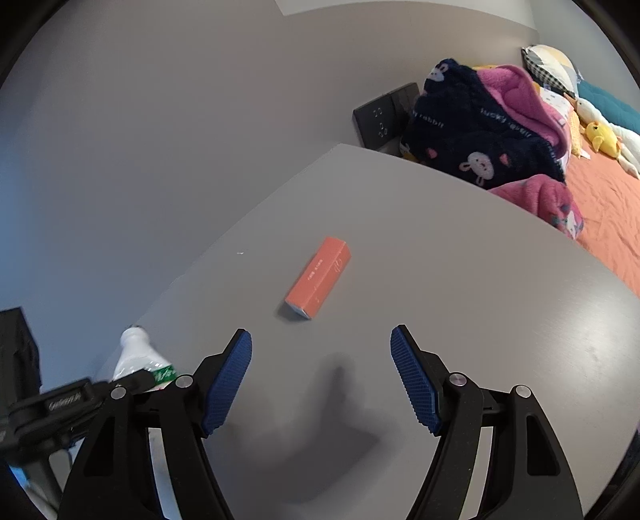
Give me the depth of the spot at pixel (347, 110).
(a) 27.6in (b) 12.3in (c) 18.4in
(b) 12.3in
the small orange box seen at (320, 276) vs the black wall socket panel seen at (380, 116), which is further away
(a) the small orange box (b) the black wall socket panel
(b) the black wall socket panel
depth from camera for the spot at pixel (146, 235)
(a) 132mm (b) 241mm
(b) 241mm
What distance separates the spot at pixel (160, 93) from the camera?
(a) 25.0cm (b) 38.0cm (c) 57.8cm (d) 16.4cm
(d) 16.4cm
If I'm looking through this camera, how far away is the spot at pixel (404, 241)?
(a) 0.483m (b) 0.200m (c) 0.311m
(b) 0.200m
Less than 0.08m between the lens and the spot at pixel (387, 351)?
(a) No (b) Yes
(a) No
